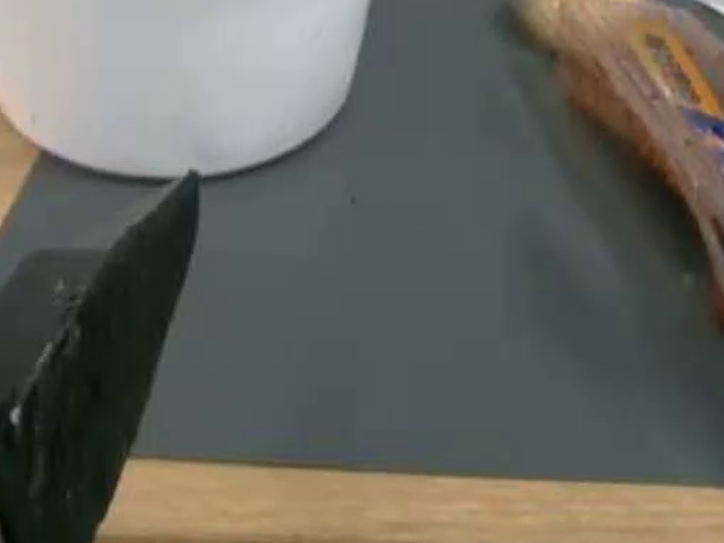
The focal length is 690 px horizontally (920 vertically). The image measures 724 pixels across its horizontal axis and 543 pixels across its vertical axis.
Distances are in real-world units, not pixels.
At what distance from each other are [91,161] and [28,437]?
250mm

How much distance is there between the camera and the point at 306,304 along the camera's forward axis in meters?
0.280

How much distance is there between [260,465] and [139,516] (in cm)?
3.9

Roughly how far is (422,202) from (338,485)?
5.07 inches

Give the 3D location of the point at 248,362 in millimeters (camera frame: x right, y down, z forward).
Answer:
(-41, 25, 259)

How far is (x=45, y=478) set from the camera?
8.4cm

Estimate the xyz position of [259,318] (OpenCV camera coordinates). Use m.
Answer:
(-0.039, 0.013, 0.273)

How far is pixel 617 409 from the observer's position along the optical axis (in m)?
0.261

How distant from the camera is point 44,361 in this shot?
84mm

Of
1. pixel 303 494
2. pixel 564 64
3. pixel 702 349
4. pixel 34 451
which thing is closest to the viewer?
pixel 34 451

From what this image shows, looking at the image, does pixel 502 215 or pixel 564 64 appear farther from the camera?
pixel 564 64

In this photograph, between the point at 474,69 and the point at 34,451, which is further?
the point at 474,69

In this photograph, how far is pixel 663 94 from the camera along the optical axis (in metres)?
0.331

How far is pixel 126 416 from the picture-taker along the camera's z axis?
105mm

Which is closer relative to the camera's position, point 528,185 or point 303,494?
point 303,494

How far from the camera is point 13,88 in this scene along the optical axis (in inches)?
12.02

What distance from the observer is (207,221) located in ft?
1.000

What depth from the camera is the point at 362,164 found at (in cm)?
34.3

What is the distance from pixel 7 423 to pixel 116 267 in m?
0.025

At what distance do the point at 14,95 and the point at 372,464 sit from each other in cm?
20.1

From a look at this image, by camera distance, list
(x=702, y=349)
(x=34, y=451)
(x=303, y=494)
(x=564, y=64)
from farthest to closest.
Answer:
(x=564, y=64) → (x=702, y=349) → (x=303, y=494) → (x=34, y=451)

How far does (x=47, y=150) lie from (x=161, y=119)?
6.6cm

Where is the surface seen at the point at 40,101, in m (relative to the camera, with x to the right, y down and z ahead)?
(-0.137, -0.055, 0.300)
